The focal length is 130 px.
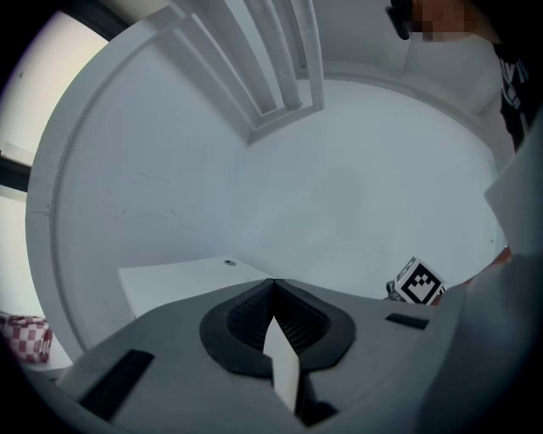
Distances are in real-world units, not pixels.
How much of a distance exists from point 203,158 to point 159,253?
57.7cm

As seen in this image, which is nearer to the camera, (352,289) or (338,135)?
(352,289)

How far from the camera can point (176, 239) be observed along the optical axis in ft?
2.02

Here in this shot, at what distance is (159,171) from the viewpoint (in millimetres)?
456

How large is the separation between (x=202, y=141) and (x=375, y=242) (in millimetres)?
1118

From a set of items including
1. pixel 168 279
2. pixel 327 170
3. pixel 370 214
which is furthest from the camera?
pixel 327 170

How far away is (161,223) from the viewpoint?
522mm

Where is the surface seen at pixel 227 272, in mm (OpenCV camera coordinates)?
(-214, 267, 565)

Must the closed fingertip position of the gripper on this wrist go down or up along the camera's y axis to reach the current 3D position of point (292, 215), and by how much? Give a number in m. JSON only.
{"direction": "up", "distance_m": 0.059}

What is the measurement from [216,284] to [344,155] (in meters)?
0.98

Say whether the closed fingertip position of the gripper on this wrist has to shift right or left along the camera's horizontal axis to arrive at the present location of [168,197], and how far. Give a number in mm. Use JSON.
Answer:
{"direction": "left", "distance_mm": 525}

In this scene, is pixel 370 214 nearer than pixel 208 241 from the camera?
Yes

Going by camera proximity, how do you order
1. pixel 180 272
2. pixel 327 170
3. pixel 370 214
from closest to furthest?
pixel 180 272 → pixel 370 214 → pixel 327 170

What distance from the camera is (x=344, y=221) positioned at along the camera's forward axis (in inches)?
26.11

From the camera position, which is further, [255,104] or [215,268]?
[255,104]

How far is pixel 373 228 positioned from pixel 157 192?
1.12m

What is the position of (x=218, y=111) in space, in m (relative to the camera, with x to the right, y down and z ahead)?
(-0.334, -0.650, 0.621)

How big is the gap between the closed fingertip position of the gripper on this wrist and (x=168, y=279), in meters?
0.46

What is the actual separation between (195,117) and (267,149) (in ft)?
1.76

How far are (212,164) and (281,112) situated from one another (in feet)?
2.50

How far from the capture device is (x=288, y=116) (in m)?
0.89

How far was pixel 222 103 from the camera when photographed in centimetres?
62.2

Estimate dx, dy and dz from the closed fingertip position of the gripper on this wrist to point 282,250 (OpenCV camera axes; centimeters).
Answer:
(5.3, 15.0, 64.3)

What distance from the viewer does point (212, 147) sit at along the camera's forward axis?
0.68 metres

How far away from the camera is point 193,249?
736mm

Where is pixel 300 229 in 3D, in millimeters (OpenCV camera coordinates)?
(164, 74, 738)

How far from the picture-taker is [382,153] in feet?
2.05
